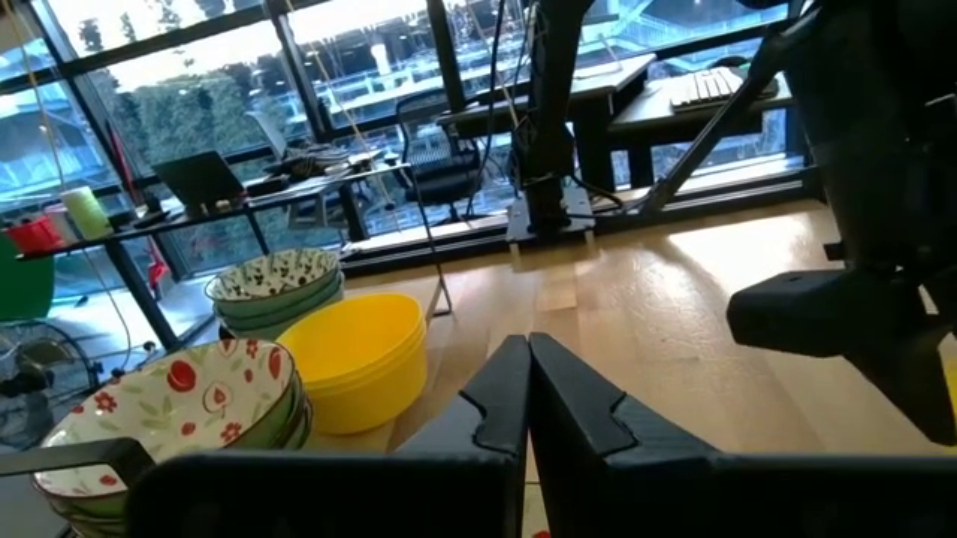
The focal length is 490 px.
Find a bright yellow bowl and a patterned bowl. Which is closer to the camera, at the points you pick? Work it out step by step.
Bright yellow bowl: at (353, 344), depth ≈ 40.4 cm
Patterned bowl: at (277, 278), depth ≈ 50.8 cm
Comparison: 40.4 < 50.8
Answer: bright yellow bowl
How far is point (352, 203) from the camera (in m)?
2.300
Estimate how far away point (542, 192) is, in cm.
69.5
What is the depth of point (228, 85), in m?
3.124
